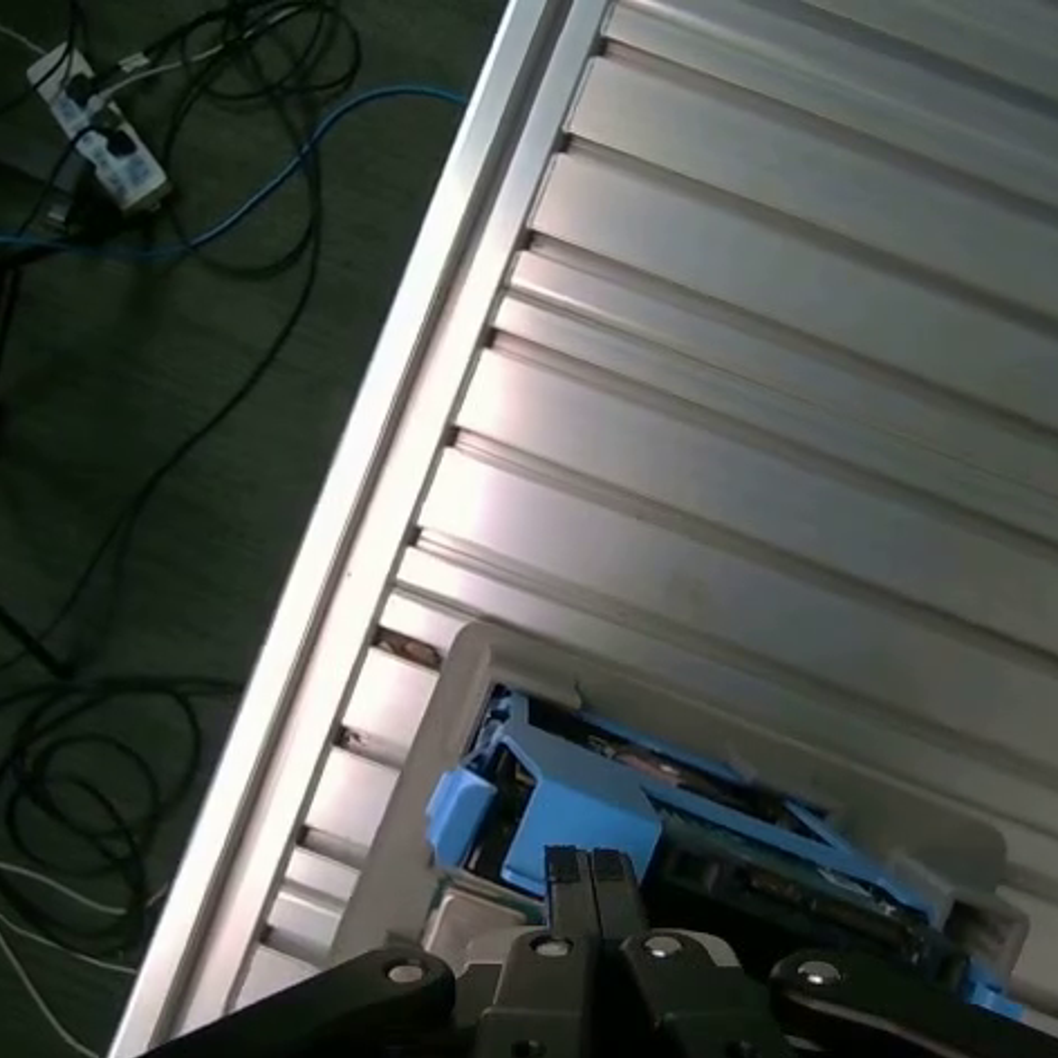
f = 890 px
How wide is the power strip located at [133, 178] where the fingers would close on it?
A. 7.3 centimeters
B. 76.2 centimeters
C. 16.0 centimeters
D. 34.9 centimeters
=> A
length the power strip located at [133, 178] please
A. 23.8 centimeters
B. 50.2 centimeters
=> A
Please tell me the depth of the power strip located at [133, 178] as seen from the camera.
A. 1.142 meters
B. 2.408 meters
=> A
